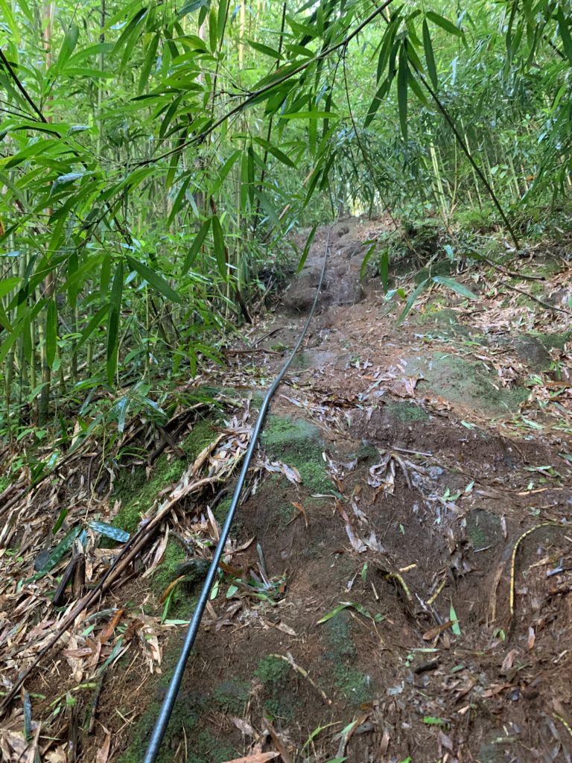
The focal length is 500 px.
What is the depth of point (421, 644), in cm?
122.6
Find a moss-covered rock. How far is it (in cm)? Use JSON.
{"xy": [465, 384], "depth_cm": 225.5}
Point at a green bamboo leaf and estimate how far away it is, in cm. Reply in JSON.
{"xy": [114, 324], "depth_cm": 94.9}
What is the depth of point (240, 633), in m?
1.21
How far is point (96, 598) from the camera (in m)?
1.33
